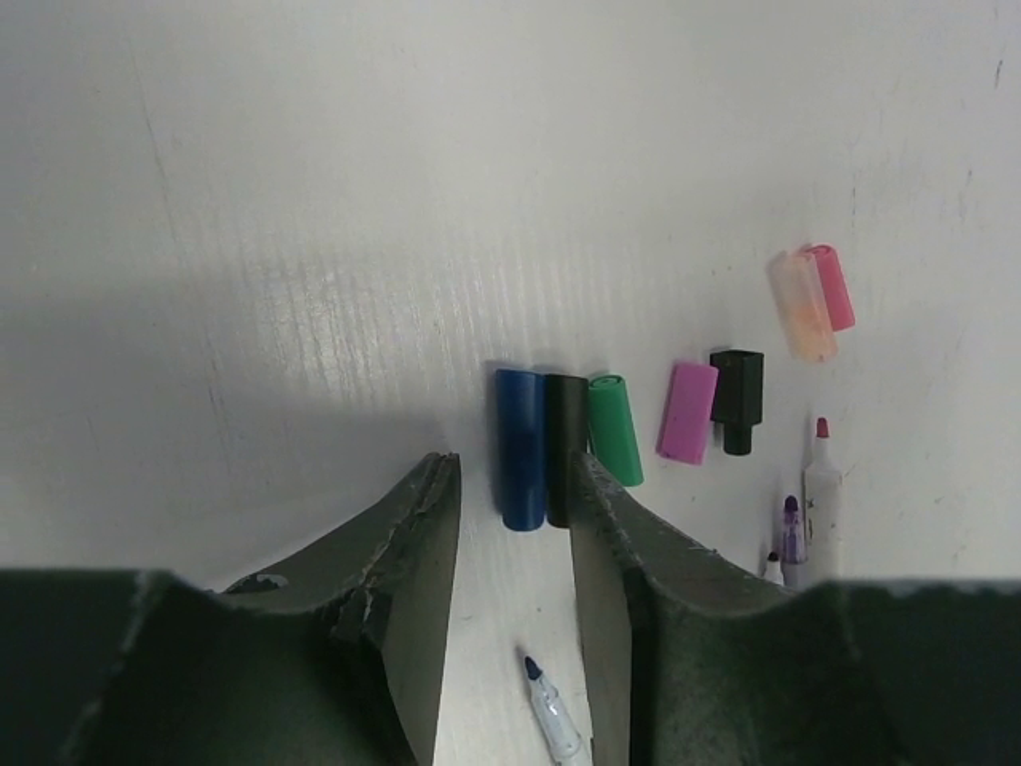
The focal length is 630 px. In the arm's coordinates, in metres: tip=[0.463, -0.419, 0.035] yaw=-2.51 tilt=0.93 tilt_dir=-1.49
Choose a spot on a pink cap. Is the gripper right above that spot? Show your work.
Pink cap: pixel (693, 386)
Spot straight below the gripper: (494, 458)
Error right in the image ≈ 0.067 m
Error up in the image ≈ 0.014 m
Image right, in the arm's axes = (cos(yaw), sin(yaw)) = (cos(-2.51), sin(-2.51)) = (-0.807, -0.590)
Image up, in the arm's axes = (-sin(yaw), cos(yaw)) = (0.590, -0.807)
Move = error right × image right + error up × image up = 0.067 × (-0.807, -0.590) + 0.014 × (0.590, -0.807) = (-0.046, -0.051) m
Goal = tip + move = (0.463, -0.419) + (-0.046, -0.051) = (0.417, -0.470) m
Distance to move = √((-0.046)² + (-0.051)²) = 0.069 m
Lined up (within 0.02 m)? 0.069 ≥ 0.02, so no
